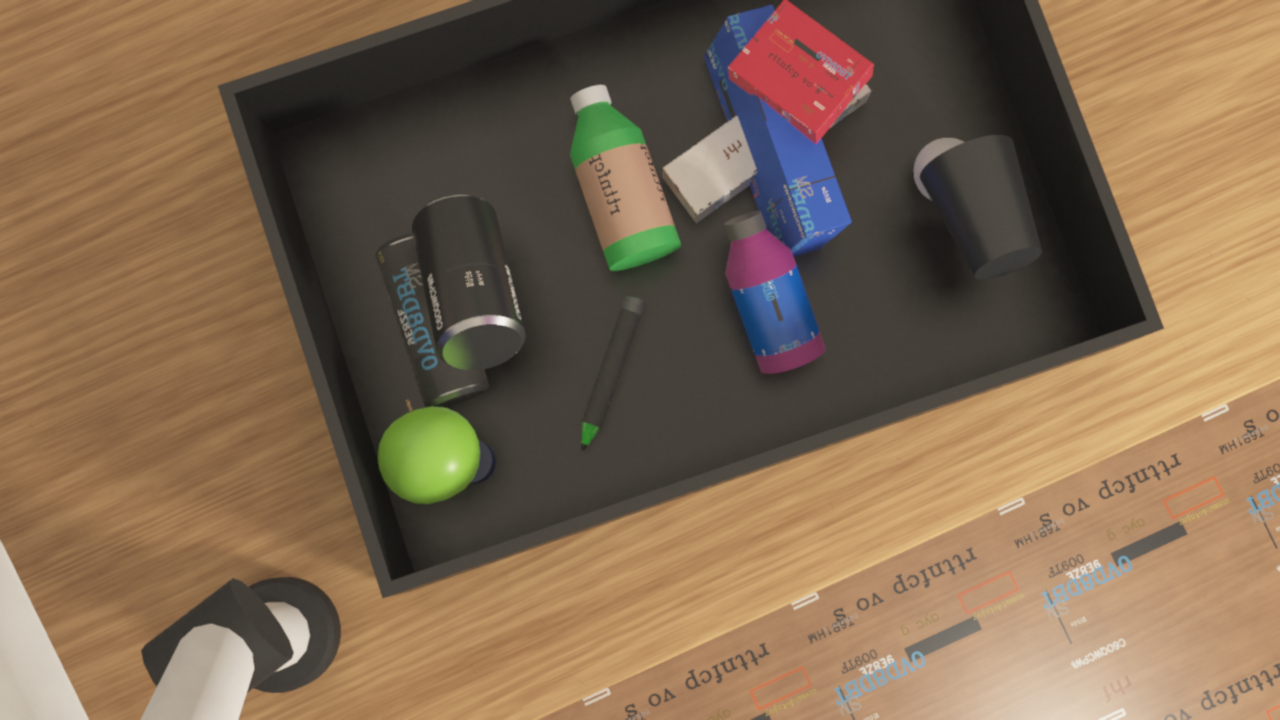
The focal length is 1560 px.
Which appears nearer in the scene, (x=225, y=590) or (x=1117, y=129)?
(x=225, y=590)

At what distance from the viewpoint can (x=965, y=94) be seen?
1.278 meters

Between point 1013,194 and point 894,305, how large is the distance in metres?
0.154

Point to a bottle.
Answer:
(770, 297)

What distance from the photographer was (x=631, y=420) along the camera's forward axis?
4.105ft

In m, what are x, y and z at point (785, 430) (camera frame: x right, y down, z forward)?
(0.116, 0.056, 1.249)

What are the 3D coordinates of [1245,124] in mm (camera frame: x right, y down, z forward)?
(495, -193, 1277)

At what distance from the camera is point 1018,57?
122.2 centimetres

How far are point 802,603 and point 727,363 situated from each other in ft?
2.206

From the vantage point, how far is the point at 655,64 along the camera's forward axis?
1283 millimetres

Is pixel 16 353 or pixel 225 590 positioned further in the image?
pixel 16 353

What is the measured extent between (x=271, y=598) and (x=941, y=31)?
0.705 meters

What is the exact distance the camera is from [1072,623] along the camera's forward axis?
184.7cm

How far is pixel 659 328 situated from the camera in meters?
1.259

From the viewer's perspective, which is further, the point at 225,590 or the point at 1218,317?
the point at 1218,317

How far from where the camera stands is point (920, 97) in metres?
1.278

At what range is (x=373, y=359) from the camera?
125.8cm

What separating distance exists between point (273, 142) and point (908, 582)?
95.6cm
